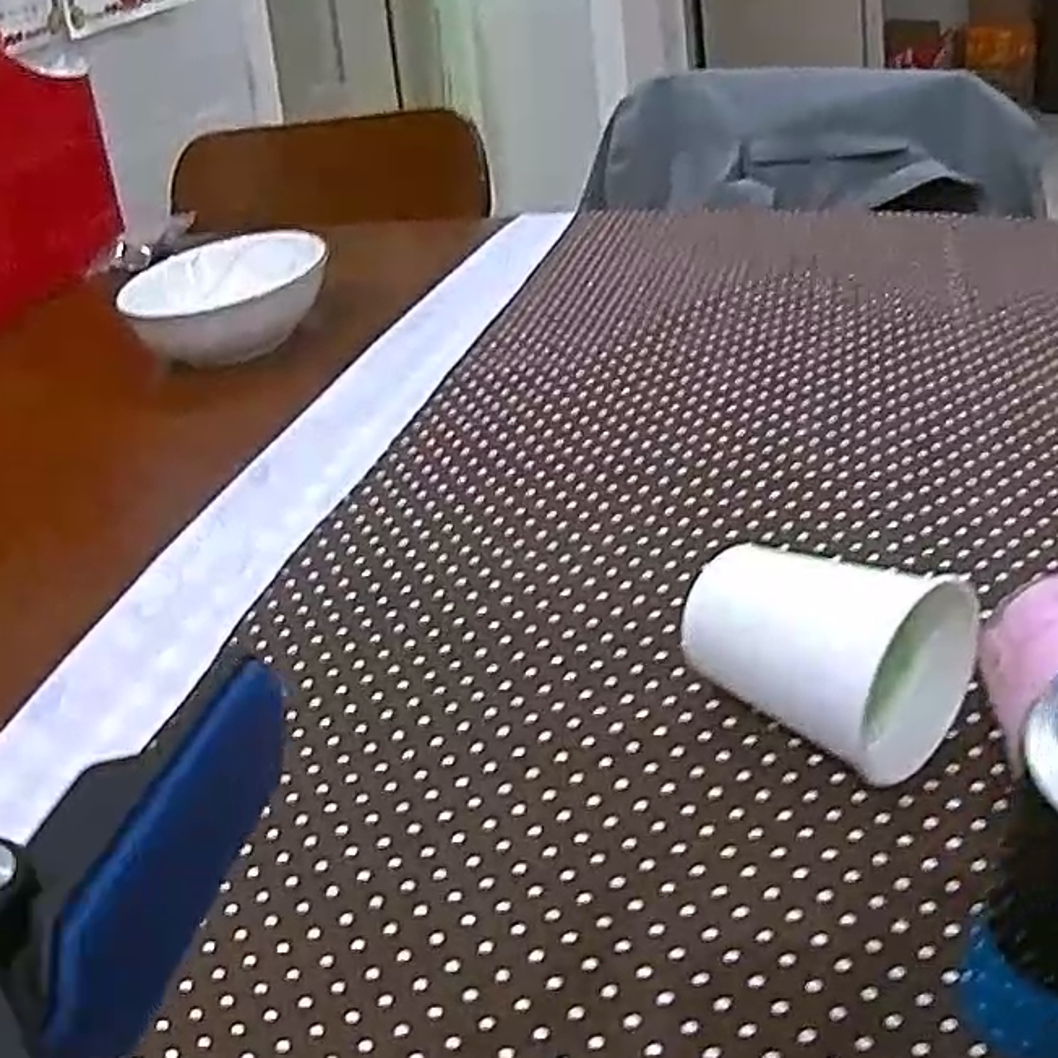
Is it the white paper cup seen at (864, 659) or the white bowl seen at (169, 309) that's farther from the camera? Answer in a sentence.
Between the white bowl seen at (169, 309) and the white paper cup seen at (864, 659), the one that lies farther from the camera is the white bowl.
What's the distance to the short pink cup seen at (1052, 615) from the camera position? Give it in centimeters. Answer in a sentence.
In this image, the depth of the short pink cup seen at (1052, 615) is roughly 31 centimeters.
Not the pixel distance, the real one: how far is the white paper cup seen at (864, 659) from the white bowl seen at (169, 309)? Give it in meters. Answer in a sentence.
The white bowl seen at (169, 309) lies at a distance from the white paper cup seen at (864, 659) of about 0.63 meters.
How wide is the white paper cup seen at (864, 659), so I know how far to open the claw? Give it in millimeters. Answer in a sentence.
The real-world width of the white paper cup seen at (864, 659) is close to 60 millimeters.
